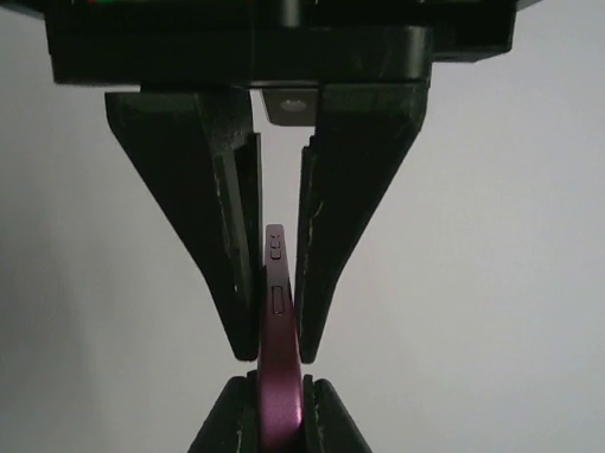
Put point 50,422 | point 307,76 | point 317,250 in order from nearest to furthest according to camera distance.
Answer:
point 307,76 < point 317,250 < point 50,422

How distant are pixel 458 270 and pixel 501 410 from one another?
0.14 m

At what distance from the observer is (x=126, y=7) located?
0.260 ft

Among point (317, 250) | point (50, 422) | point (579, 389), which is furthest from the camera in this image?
point (579, 389)

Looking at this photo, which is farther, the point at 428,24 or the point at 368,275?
the point at 368,275

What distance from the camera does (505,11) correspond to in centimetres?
8.9

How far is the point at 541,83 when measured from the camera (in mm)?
512

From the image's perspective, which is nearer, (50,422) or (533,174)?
(50,422)

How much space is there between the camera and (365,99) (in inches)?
3.25

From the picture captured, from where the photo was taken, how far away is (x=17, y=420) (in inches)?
17.08

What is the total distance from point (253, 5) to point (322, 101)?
2.0cm

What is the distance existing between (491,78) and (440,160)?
0.356 ft

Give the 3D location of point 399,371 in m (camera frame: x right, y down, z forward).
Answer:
(0.097, 0.146, 0.463)

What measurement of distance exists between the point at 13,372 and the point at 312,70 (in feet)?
1.61

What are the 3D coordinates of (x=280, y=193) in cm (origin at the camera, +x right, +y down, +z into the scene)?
(-2.3, -3.3, 47.8)

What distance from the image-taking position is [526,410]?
465 mm

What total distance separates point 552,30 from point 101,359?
23.31 inches

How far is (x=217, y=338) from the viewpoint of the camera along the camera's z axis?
45.7 cm

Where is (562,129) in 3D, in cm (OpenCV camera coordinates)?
(27.8, -10.3, 50.6)

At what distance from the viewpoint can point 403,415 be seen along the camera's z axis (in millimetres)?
458

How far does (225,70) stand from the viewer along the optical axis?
0.08 metres

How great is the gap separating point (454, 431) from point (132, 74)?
478 mm
